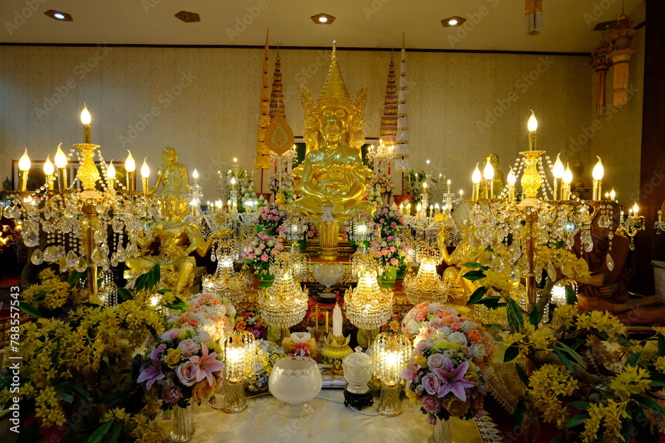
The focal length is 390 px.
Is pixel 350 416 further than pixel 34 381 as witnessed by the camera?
Yes

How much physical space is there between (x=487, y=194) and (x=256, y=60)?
251 inches

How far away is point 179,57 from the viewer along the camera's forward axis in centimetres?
716

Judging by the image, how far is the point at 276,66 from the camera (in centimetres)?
650

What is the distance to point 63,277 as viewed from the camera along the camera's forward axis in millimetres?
2391

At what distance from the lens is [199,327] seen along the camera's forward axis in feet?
6.24

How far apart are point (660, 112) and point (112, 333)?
6.46 metres

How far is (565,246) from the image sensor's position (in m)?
2.17

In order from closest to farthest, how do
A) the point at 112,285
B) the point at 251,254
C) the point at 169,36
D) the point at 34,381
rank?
the point at 34,381 → the point at 112,285 → the point at 251,254 → the point at 169,36

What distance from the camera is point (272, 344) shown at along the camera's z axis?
2869 millimetres

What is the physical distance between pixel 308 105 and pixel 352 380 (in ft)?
11.3

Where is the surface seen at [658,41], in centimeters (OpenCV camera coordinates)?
(420, -232, 505)

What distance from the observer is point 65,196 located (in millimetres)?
1649

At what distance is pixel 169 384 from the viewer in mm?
1603

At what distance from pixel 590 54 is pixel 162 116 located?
7.86 meters

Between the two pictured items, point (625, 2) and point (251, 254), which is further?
point (625, 2)

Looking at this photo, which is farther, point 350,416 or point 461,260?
point 461,260

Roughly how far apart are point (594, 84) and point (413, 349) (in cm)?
731

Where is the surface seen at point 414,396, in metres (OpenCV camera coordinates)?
(0.37, 0.79, 1.78)

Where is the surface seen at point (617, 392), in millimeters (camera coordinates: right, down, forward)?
(968, 581, 1330)

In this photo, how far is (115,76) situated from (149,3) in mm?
1958

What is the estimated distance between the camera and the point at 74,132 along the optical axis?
721 centimetres

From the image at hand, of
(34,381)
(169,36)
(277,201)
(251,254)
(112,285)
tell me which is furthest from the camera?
(169,36)
